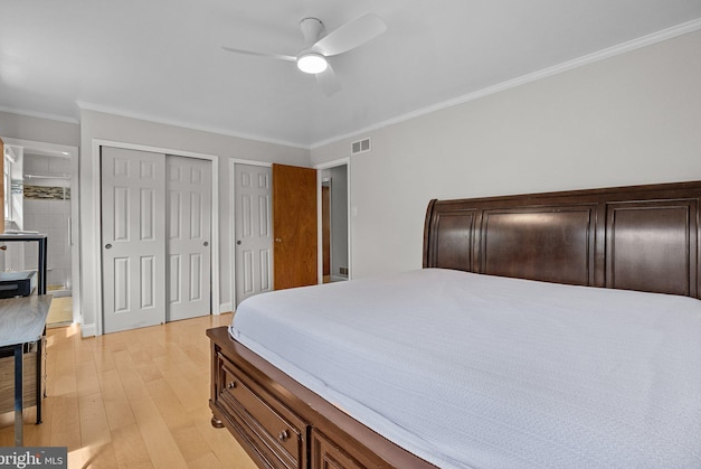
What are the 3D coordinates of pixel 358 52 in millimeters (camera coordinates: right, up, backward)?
(56, 1351, -2443)

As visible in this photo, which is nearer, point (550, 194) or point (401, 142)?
point (550, 194)

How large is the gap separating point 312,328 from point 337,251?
17.6 ft

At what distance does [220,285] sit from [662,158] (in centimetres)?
441

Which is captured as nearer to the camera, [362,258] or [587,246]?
[587,246]

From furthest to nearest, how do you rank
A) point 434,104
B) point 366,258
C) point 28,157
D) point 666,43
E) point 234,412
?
point 28,157 → point 366,258 → point 434,104 → point 666,43 → point 234,412

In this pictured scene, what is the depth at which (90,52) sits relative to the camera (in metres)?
2.38

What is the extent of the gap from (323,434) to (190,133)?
12.9ft

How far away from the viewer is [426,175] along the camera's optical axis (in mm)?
3503

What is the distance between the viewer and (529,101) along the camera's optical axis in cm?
278

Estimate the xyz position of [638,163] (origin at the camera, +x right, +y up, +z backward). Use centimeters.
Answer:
(197, 48, -227)

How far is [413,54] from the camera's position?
2464 millimetres

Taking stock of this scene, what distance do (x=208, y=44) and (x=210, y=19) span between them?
0.98 ft

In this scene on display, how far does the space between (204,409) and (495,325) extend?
1.80 m

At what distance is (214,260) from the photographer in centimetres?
419

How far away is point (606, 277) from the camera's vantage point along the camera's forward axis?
2.19 m

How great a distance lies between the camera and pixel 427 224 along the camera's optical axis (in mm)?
3206

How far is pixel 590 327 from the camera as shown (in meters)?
1.27

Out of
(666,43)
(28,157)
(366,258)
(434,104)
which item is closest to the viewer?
(666,43)

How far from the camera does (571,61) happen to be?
2.52 m

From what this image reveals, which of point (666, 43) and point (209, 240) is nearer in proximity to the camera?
point (666, 43)

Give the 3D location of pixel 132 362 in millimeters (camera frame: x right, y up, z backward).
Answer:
(-1821, -1062, -2745)

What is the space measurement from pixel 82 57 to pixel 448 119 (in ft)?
10.3
